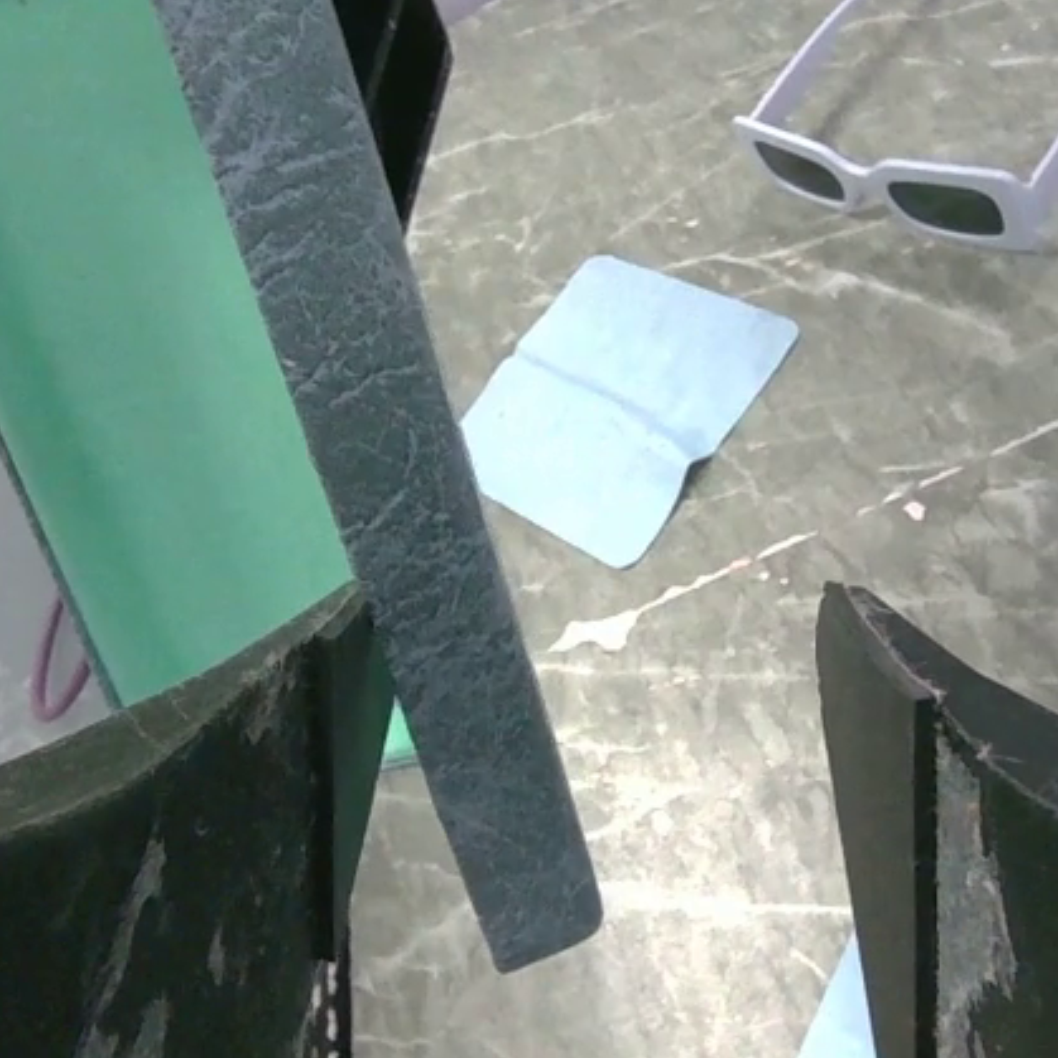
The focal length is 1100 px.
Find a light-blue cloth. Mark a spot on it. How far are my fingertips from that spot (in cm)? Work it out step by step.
Where the fingertips would meet: pixel (611, 610), depth: about 14.9 cm
Light-blue cloth: pixel (622, 390), depth: about 49.4 cm
Ahead = object depth - fingertip depth = 49.4 - 14.9 = 34.5 cm
Right of the fingertips: about -0.8 cm
Down from the fingertips: about -5.5 cm
Total distance = sqrt(ahead^2 + right^2 + down^2) = sqrt(34.5^2 + (-0.8)^2 + (-5.5)^2) = 34.9 cm
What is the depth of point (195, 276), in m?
0.20
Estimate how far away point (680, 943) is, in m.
0.35
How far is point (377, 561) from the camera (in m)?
0.12
